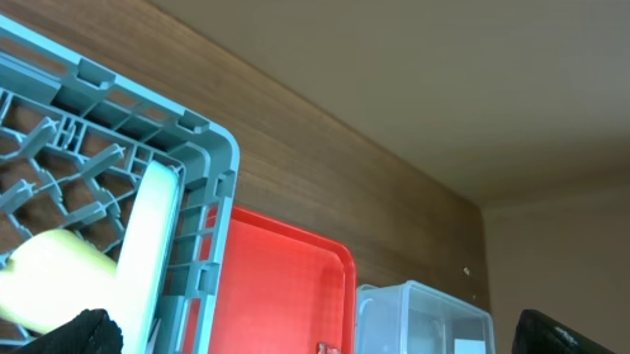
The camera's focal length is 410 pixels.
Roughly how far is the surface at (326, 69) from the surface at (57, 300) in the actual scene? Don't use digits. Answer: four hundred forty-one millimetres
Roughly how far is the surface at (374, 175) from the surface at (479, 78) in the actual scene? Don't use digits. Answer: two hundred sixty millimetres
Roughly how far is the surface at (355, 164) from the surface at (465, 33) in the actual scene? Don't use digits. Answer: two hundred ninety-four millimetres
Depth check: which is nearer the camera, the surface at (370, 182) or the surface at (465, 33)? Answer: the surface at (465, 33)
